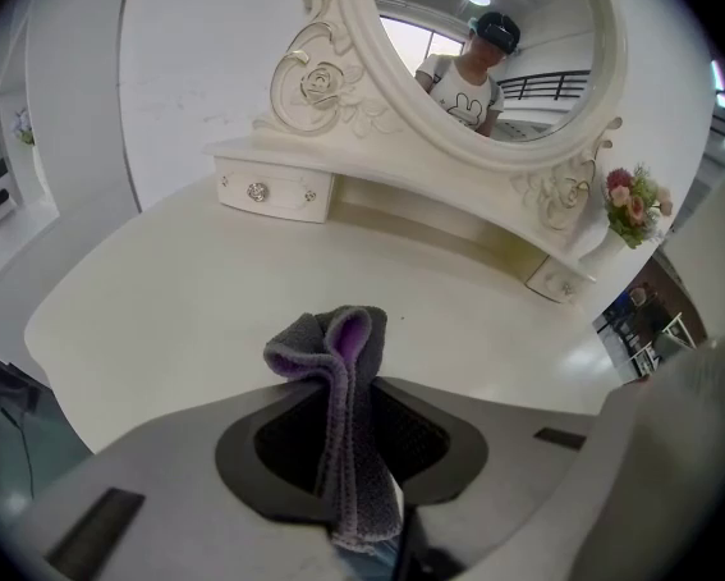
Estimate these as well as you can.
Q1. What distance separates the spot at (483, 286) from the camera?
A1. 0.269 metres

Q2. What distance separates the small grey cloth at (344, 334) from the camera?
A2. 0.106 metres

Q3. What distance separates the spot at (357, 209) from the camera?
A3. 0.324 metres

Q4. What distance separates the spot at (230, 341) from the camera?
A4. 0.124 metres

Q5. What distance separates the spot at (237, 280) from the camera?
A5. 0.160 metres

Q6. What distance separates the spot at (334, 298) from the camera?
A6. 0.178 metres

